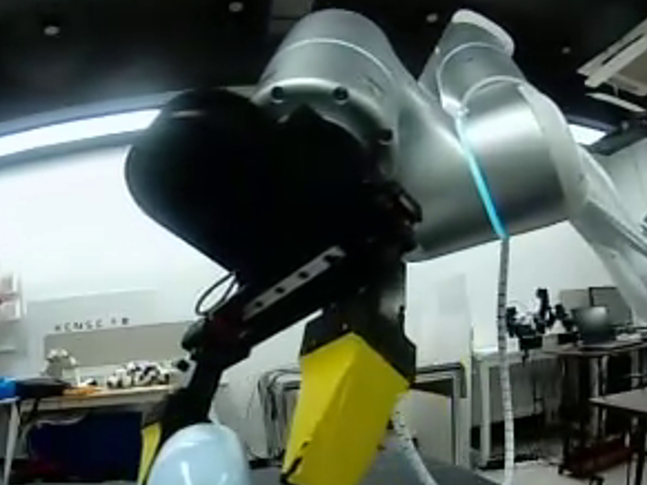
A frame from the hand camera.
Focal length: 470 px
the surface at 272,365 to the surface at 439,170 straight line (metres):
2.80
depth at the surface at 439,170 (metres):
0.33
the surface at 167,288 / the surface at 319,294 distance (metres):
3.01
